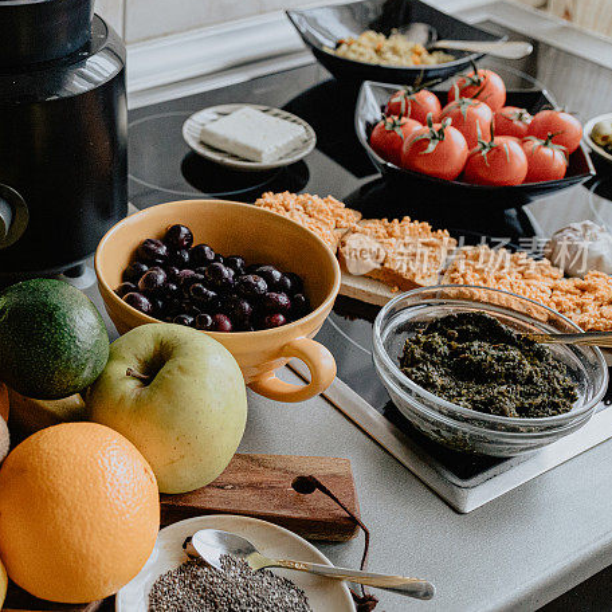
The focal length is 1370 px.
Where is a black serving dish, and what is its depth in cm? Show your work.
Pixel: (458, 188)
Opposite edges: (356, 129), (592, 172)
Apparent size = sqrt((592 - 356)^2 + (172 - 129)^2) = 240 px
Physical size: about 17.3 cm
Depth = focal length * physical size / apparent size = 1370 * 17.3 / 240 = 98.8 cm
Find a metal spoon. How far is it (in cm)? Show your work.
Pixel: (258, 561)
Opposite edges: (188, 540), (432, 593)
Apparent size = sqrt((432 - 188)^2 + (593 - 540)^2) = 250 px
Physical size: about 12.8 cm
Depth = focal length * physical size / apparent size = 1370 * 12.8 / 250 = 70.1 cm
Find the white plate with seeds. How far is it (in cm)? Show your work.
Pixel: (258, 537)
Opposite edges: (148, 558), (330, 564)
Apparent size = sqrt((330 - 148)^2 + (564 - 558)^2) = 182 px
Physical size: about 9.4 cm
Depth = focal length * physical size / apparent size = 1370 * 9.4 / 182 = 70.8 cm
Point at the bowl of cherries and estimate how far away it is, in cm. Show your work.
Pixel: (227, 283)
Opposite edges: (106, 235), (321, 324)
Apparent size = sqrt((321 - 106)^2 + (324 - 235)^2) = 233 px
Physical size: about 13.9 cm
Depth = focal length * physical size / apparent size = 1370 * 13.9 / 233 = 81.7 cm
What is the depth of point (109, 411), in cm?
70.3
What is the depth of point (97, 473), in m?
0.646
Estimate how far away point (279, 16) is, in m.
1.236
